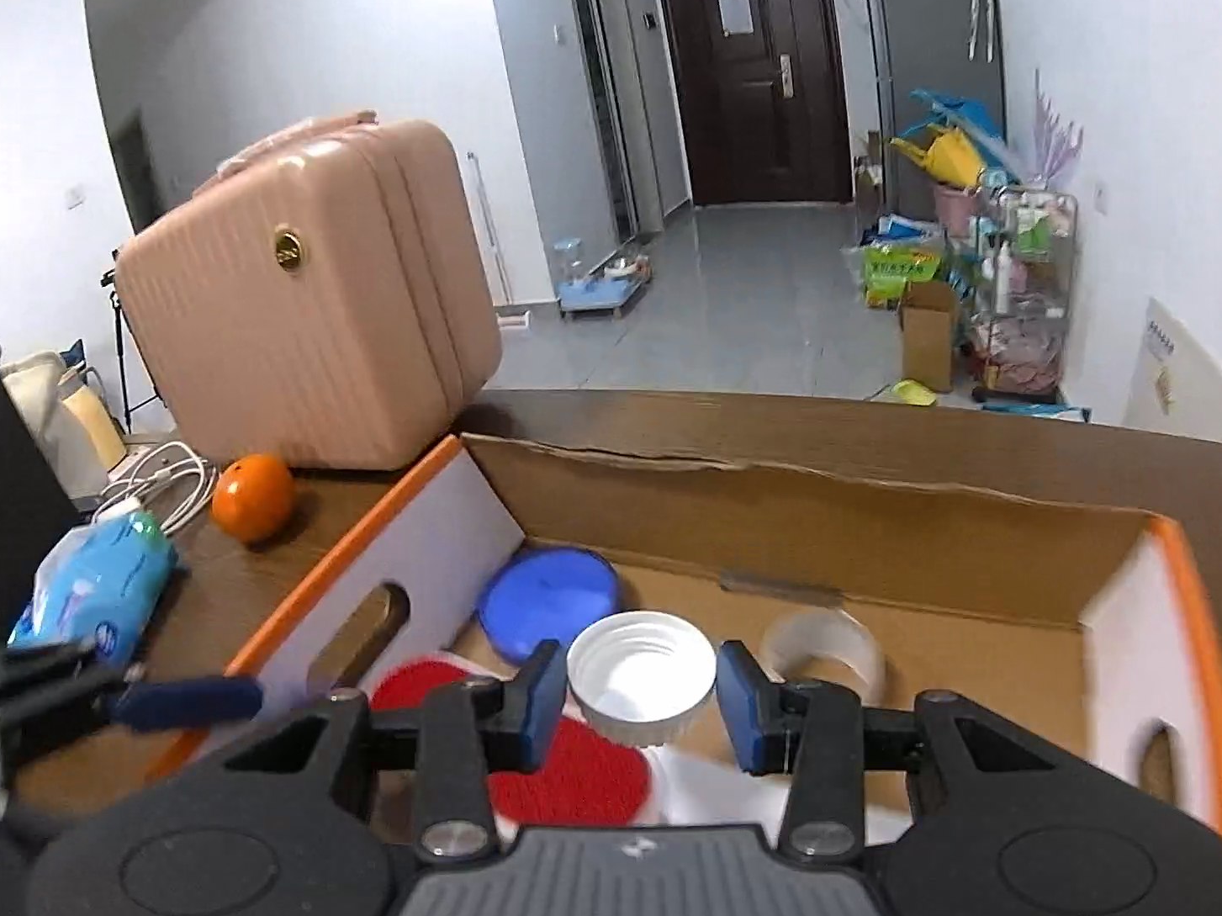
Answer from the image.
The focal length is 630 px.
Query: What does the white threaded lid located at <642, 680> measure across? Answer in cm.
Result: 3.1
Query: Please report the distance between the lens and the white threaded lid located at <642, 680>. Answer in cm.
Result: 13.0
